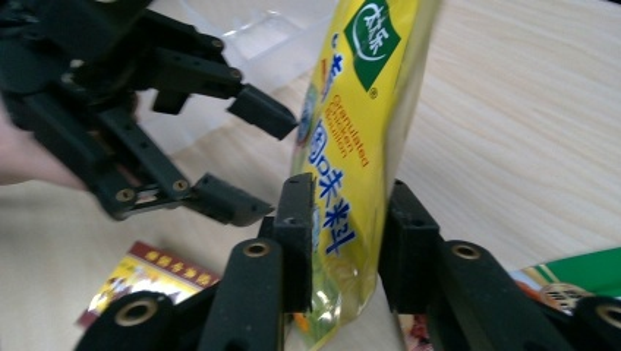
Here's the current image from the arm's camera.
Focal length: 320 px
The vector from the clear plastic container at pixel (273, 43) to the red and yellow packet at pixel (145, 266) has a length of 0.28 m.
